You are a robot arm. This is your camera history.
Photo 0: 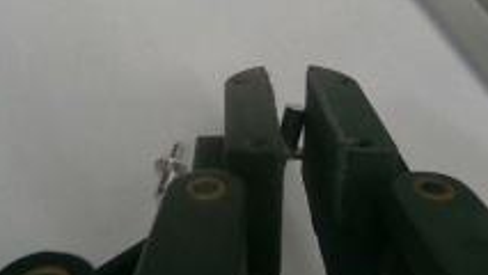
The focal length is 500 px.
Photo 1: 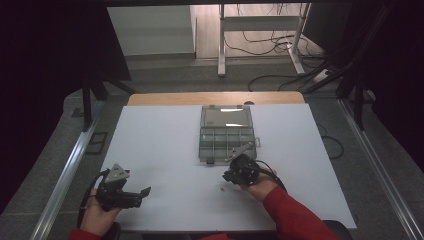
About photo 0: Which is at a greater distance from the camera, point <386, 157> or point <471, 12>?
point <471, 12>

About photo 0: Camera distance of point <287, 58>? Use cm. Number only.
14.4

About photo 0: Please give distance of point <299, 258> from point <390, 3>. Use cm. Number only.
7.7

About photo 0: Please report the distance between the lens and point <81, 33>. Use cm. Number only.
15.1

